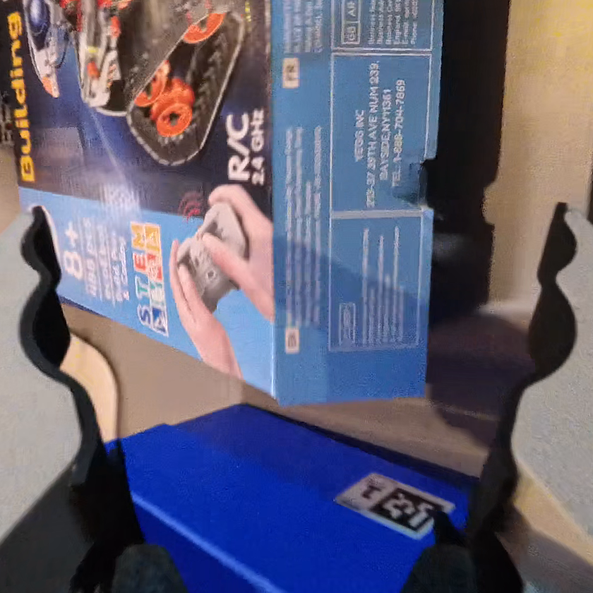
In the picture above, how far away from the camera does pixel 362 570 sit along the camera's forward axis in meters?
0.196

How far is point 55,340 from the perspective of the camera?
0.335 feet

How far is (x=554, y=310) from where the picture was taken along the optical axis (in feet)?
0.314

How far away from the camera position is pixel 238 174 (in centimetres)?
19.0

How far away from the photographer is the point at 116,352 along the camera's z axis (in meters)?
0.414

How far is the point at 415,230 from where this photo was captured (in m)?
0.190

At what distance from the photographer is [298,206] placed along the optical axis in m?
0.183

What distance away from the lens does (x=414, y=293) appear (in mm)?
196

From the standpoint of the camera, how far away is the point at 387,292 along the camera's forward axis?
195mm
